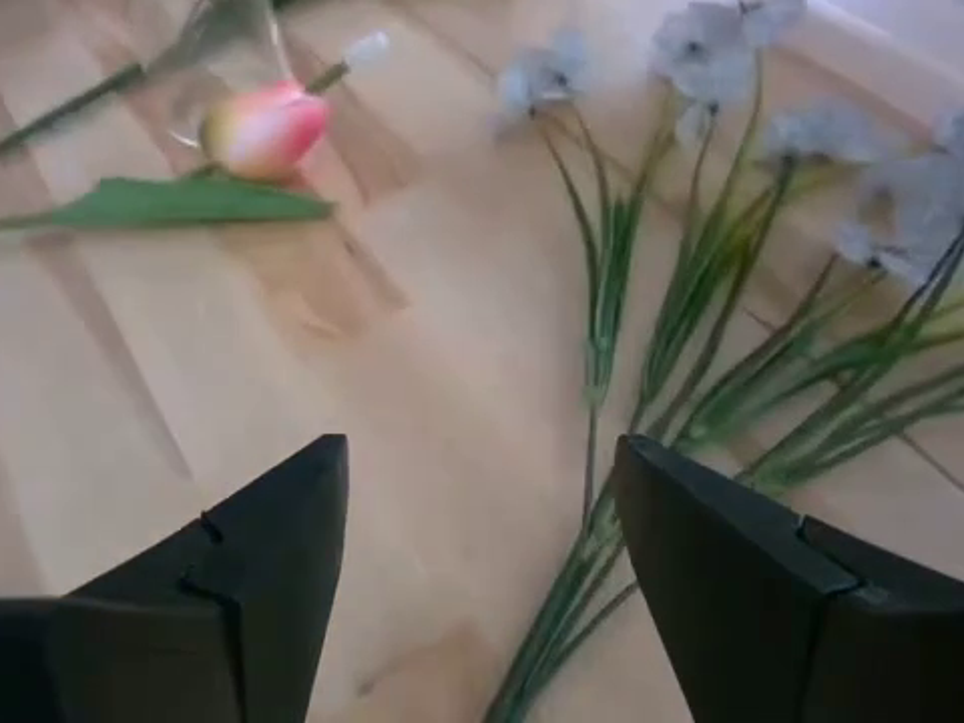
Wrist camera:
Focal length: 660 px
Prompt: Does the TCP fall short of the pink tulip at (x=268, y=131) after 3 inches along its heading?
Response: yes

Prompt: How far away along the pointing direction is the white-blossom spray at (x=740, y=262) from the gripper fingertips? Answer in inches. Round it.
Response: 5 inches or so.

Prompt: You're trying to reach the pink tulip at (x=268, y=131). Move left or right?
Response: The answer is left.

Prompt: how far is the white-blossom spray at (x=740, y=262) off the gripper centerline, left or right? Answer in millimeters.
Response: Just about 96 millimeters to the right.

